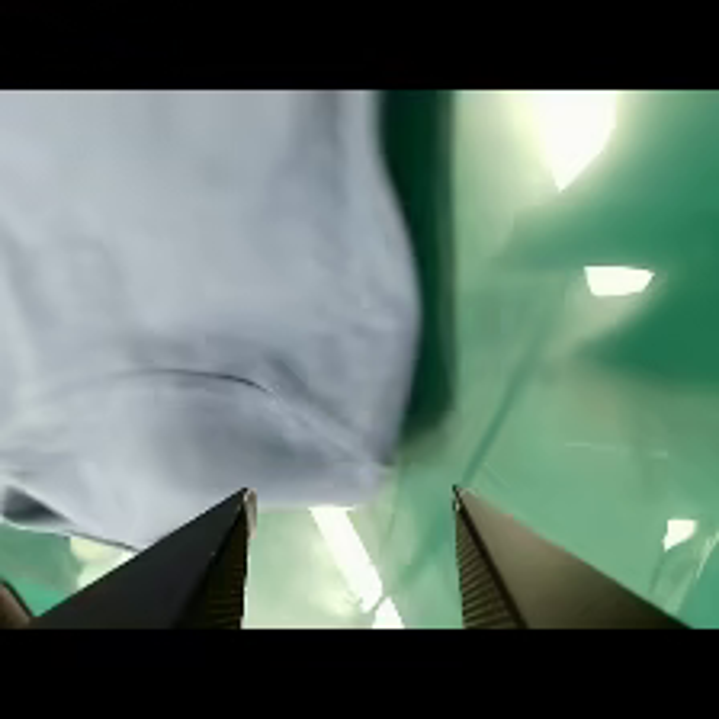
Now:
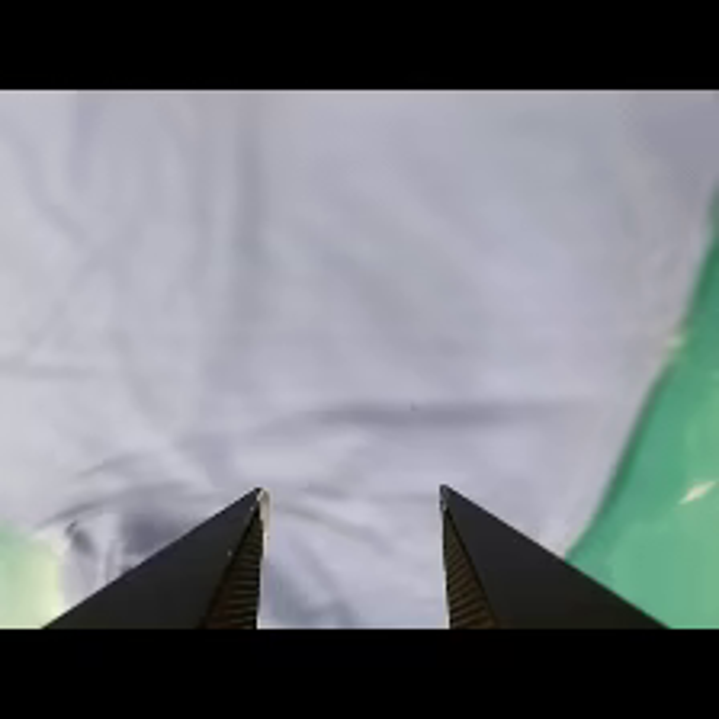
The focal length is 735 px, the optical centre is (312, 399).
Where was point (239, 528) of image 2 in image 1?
on the gripper
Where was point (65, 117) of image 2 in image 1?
out of view
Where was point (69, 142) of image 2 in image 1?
out of view
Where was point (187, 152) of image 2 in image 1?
out of view
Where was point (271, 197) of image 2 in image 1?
out of view
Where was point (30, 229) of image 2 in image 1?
out of view
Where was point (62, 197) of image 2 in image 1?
out of view
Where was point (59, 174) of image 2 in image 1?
out of view
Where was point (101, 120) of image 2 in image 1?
out of view
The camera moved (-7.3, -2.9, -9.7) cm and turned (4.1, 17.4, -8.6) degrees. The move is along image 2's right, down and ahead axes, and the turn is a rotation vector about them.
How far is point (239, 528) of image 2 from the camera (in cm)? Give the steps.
Same point in image 1: it moves with the camera, so can't triangulate
Depth by eye ≈ 14.1 cm
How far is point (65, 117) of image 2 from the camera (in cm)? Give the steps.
Same point in image 1: out of view, so can't triangulate
Depth by eye ≈ 27.2 cm
